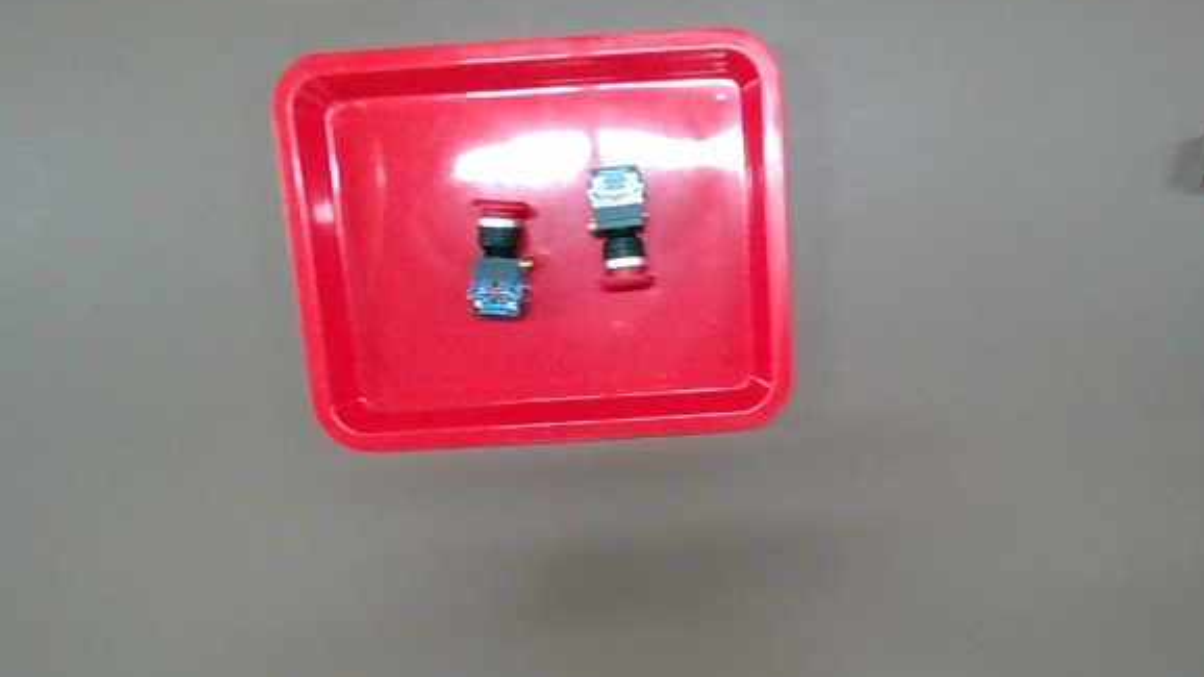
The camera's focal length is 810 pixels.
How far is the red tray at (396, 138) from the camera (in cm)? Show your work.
Real size ≈ 32.9 cm
Edge pixels: (292, 255), (785, 225)
Apparent size = √((785 − 292)² + (255 − 225)²) = 494 px
Distance = focal length × real size / apparent size = 810 × 32.9 / 494 = 53.9 cm
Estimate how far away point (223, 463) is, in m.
0.591
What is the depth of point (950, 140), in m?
0.556
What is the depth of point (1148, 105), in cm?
55.2
